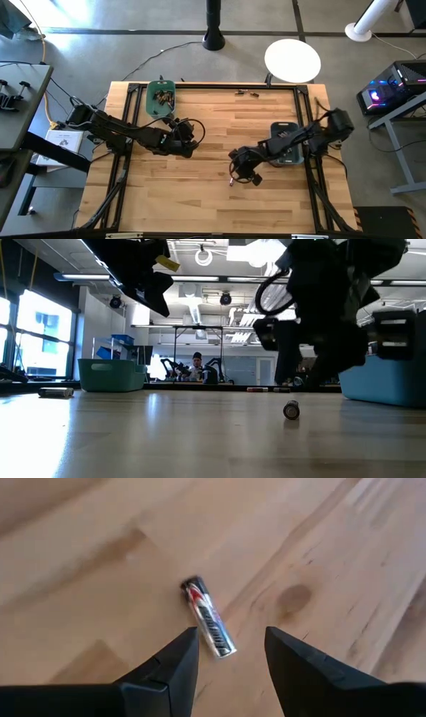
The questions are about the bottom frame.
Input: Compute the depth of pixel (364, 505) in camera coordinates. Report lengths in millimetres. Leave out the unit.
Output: 198
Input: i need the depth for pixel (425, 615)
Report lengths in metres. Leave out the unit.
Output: 0.166
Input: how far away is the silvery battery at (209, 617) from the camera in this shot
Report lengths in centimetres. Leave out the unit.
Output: 13.3
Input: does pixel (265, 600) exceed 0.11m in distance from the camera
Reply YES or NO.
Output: YES.
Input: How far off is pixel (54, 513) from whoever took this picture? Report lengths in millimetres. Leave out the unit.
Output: 149
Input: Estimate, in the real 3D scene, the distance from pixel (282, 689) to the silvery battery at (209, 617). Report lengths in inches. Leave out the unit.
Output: 2.3
